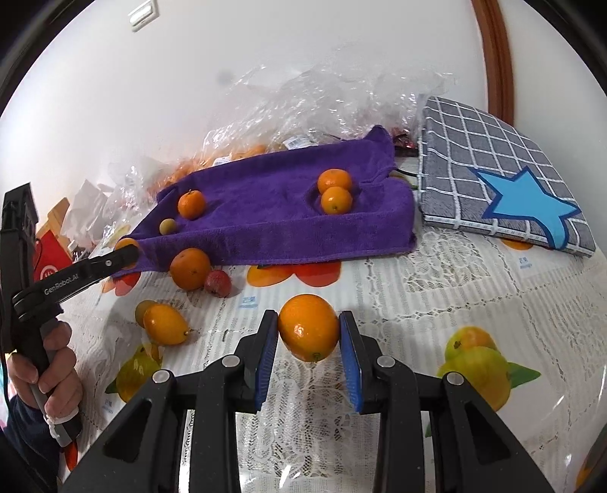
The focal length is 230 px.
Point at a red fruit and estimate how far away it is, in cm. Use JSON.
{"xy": [218, 283], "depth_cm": 18.0}
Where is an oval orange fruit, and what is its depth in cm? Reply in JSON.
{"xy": [164, 324], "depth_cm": 14.9}
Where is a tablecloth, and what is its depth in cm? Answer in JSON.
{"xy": [417, 284], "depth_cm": 16.0}
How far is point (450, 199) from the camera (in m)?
0.19
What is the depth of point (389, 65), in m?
0.25
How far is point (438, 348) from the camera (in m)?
0.12
